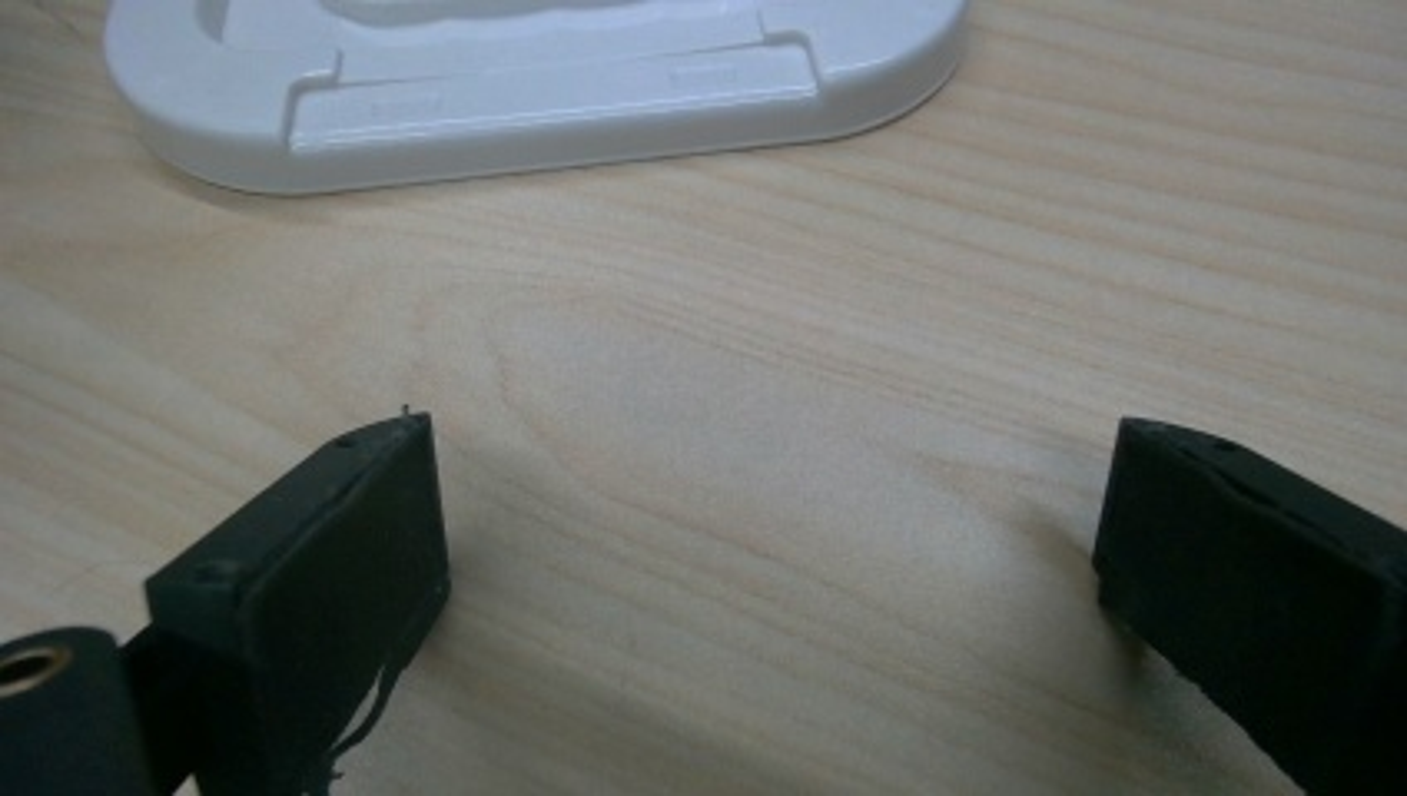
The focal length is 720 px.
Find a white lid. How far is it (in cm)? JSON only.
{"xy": [300, 94], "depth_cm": 12.8}
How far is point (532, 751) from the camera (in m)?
0.09
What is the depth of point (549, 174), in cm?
13.2
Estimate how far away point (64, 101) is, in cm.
14.3
